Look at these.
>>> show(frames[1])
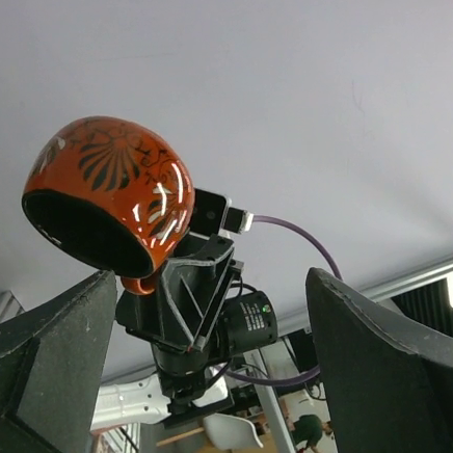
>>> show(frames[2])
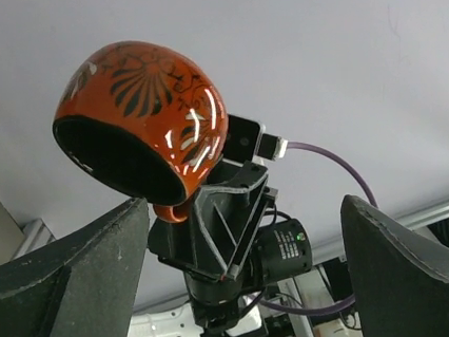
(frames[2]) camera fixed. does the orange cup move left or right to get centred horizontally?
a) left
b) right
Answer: b
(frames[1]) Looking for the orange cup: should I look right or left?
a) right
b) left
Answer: b
